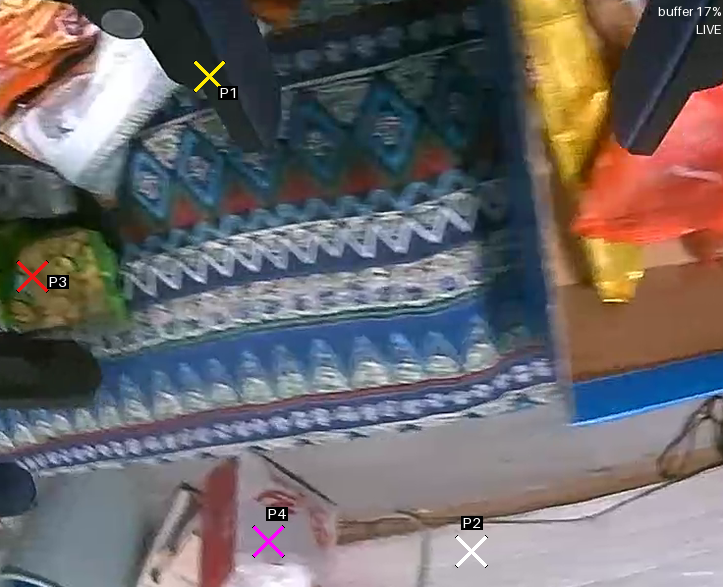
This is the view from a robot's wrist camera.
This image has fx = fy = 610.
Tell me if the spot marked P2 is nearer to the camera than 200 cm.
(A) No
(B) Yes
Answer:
(B) Yes
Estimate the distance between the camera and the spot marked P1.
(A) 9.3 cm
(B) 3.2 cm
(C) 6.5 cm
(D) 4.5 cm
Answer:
(A) 9.3 cm
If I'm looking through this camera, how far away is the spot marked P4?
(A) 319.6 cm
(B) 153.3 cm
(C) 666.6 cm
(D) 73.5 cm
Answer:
(D) 73.5 cm
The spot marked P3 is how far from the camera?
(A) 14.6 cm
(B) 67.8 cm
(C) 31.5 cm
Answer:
(C) 31.5 cm
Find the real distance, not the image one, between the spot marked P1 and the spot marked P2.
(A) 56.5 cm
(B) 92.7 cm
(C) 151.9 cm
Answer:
(B) 92.7 cm
